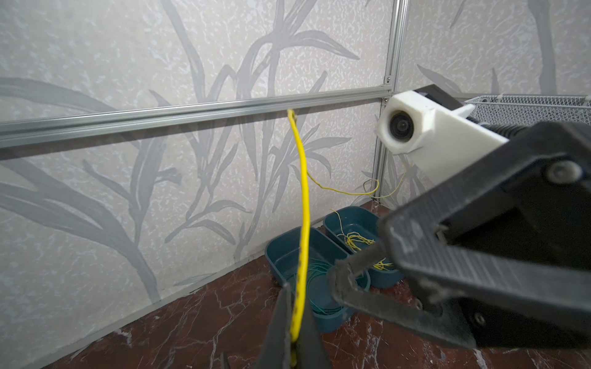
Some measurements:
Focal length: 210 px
the surface at (x=356, y=167)/the surface at (x=255, y=79) closer to camera = surface at (x=255, y=79)
the surface at (x=427, y=208) depth from viewpoint (mm) = 66
deeper object, the surface at (x=519, y=58) vs the surface at (x=241, y=339) = surface at (x=519, y=58)
true distance the surface at (x=309, y=50) to the surface at (x=127, y=310) (mm) = 730
the surface at (x=309, y=50) depth (from camera) (mm) = 533
line length the surface at (x=427, y=208) to the surface at (x=255, y=79) (mm) = 494
camera range to the surface at (x=127, y=310) (mm) = 476
